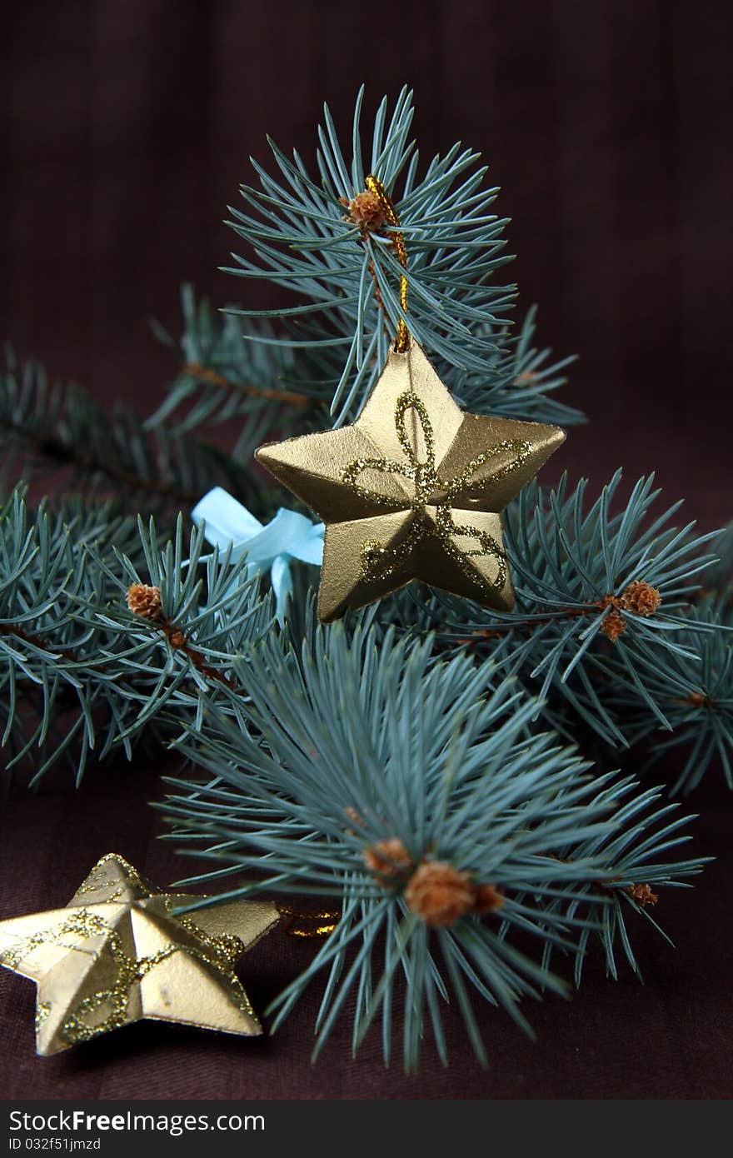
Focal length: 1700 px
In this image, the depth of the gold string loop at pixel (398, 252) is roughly 13.9 in.
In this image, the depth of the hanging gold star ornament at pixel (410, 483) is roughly 13.8 in.
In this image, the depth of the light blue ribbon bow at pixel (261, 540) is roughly 15.1 in.
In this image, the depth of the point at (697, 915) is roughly 15.2 in.
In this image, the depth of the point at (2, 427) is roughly 19.8 in.
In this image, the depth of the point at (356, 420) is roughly 13.9 in.
